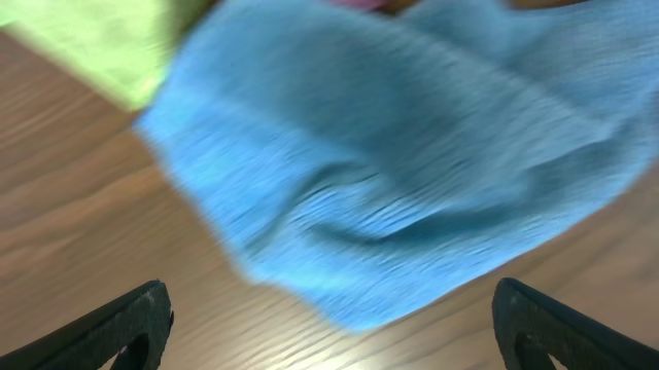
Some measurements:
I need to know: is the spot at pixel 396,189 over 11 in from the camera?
no
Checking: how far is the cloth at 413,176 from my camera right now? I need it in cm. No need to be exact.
approximately 18 cm
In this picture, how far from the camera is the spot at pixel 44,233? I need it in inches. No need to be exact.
approximately 9 in
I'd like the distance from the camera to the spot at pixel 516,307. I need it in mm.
approximately 83 mm
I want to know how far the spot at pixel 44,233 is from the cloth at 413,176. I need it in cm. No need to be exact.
approximately 24 cm
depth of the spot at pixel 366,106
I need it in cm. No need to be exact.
approximately 19 cm
